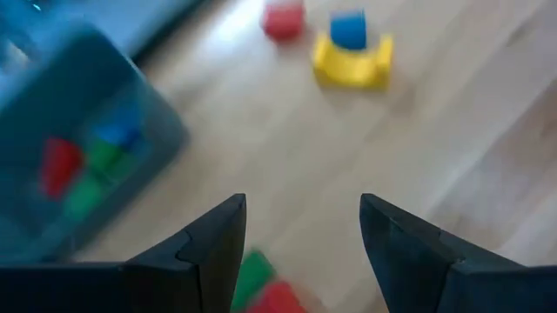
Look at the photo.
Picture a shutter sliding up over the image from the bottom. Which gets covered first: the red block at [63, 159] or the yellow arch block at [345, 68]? the red block
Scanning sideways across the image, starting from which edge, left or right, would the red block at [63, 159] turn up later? right
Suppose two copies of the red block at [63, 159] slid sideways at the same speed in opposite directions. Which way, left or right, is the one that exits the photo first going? left
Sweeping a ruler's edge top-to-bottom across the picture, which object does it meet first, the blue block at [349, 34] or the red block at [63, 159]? the blue block
